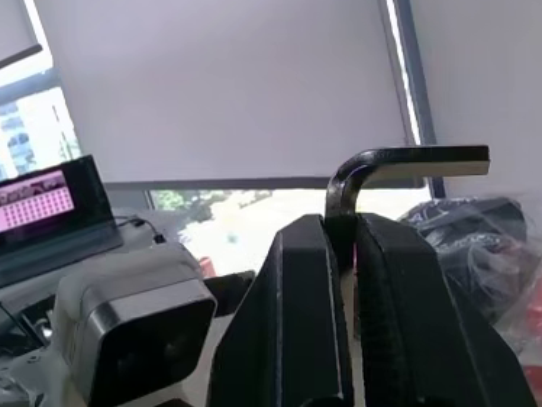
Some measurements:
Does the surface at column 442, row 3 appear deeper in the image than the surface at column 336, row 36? Nope
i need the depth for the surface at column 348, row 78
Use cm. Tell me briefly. 91.0 centimetres or so.
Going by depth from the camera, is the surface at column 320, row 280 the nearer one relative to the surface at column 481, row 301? Yep
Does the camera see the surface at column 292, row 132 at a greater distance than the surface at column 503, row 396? Yep
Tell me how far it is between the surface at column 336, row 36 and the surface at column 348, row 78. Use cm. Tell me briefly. Best guess: 6.7 centimetres.
